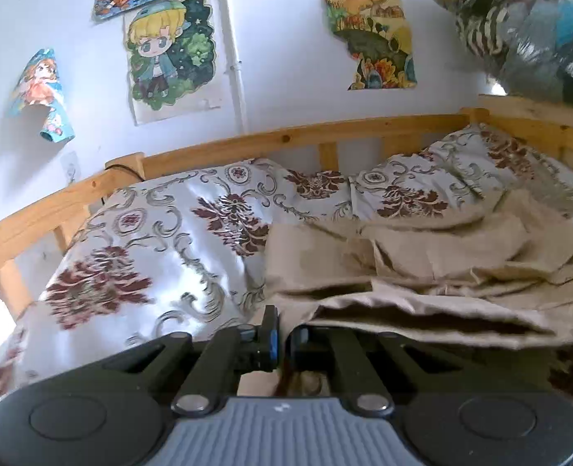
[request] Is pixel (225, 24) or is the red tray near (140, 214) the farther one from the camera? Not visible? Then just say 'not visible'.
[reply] not visible
[request] How far is pixel (104, 22) from me, looking through this camera, in centimetres? Number only.
[reply] 61.7
[request] Please report the distance between the lens and the floral bedspread near (164, 251). Report lengths in centimetres. Number only. Not visible? Then just say 'not visible'.
[reply] 44.6
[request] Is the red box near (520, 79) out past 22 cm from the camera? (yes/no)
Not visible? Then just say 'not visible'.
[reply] not visible
